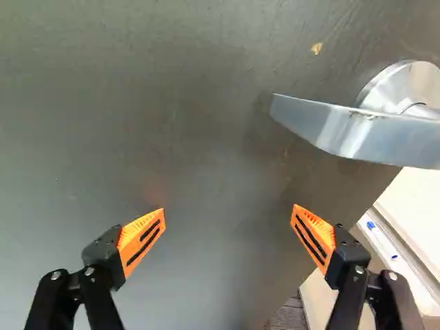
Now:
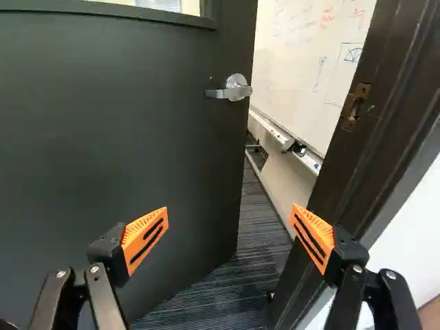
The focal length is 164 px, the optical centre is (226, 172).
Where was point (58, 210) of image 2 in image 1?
out of view
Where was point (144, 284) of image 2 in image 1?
hidden
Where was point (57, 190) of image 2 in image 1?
out of view
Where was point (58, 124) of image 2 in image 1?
out of view
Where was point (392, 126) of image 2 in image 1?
out of view
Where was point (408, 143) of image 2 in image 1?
out of view
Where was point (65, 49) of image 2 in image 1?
out of view
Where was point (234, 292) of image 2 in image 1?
out of view
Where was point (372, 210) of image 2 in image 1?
out of view
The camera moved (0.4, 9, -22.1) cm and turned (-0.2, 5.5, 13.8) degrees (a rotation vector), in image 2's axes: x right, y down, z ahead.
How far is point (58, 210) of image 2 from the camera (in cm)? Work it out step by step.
Match in image 1: out of view, so can't triangulate
Estimated depth ≈ 39.8 cm
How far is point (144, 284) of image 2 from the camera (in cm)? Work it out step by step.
Match in image 1: hidden, so can't triangulate
Estimated depth ≈ 70.8 cm
